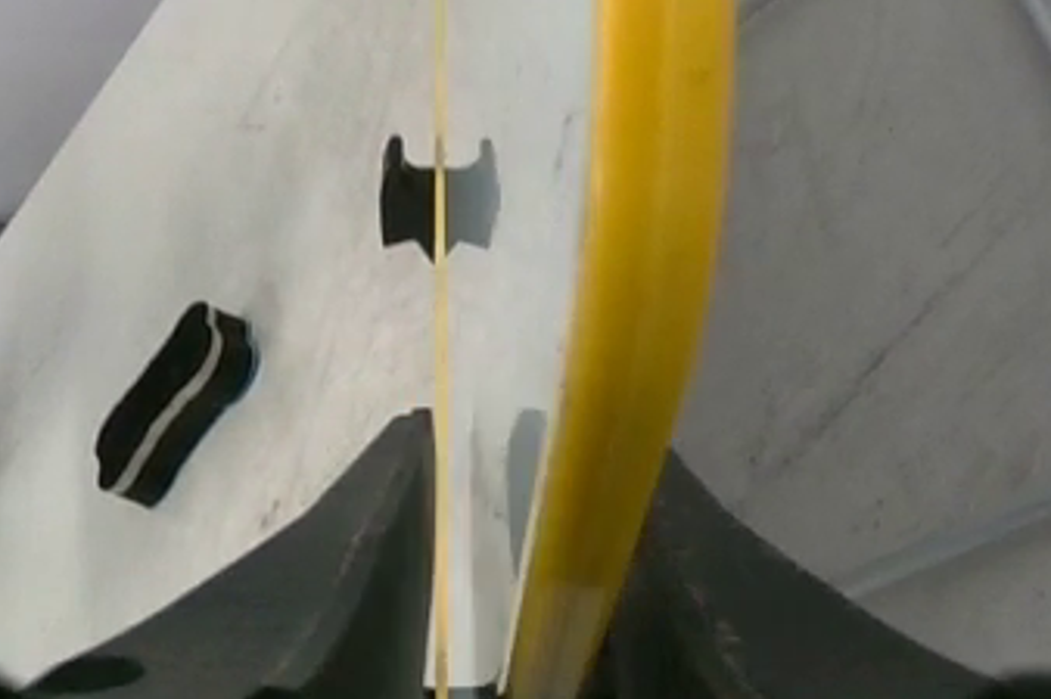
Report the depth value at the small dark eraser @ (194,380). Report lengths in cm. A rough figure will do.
40 centimeters

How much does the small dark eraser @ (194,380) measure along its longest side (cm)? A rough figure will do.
7 centimeters

